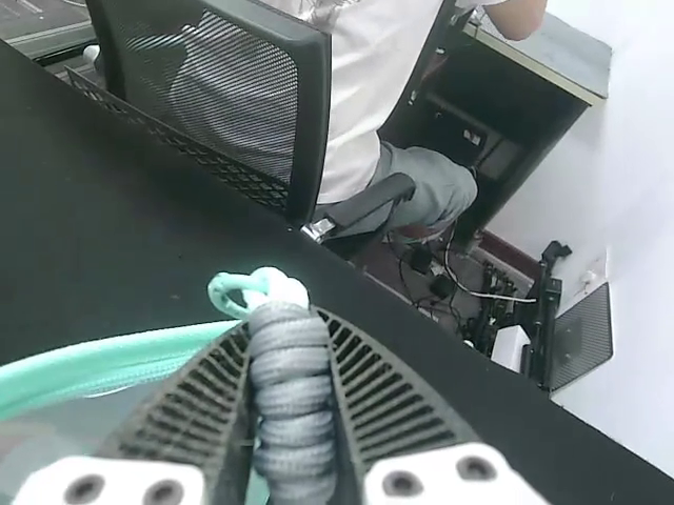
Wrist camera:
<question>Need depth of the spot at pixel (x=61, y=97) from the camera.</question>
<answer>I'd say 52.0 cm.</answer>
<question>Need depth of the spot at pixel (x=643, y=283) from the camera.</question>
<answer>I'd say 108.5 cm.</answer>
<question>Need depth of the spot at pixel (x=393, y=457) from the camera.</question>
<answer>I'd say 8.0 cm.</answer>
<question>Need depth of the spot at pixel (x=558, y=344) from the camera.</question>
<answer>I'd say 126.3 cm.</answer>
